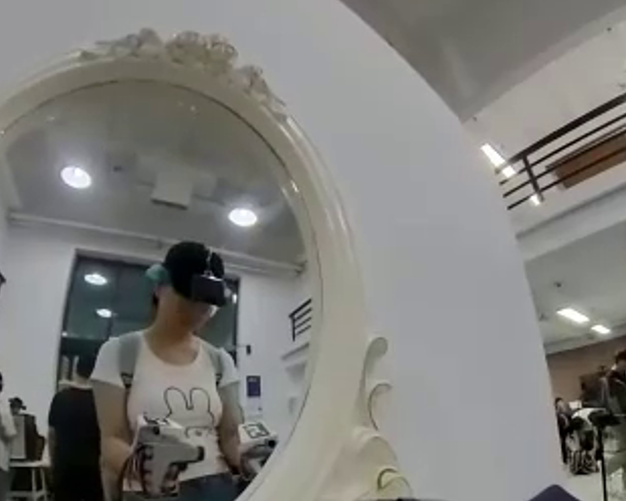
Seen from the camera, point column 213, row 106 lies at a depth of 0.485 meters.
The distance between the lens and point column 431, row 261 is 0.576 meters.
Measured from the camera, point column 398, row 283 is 0.494 meters away.
The estimated depth of point column 461, row 439 from the camera is 0.405 meters.
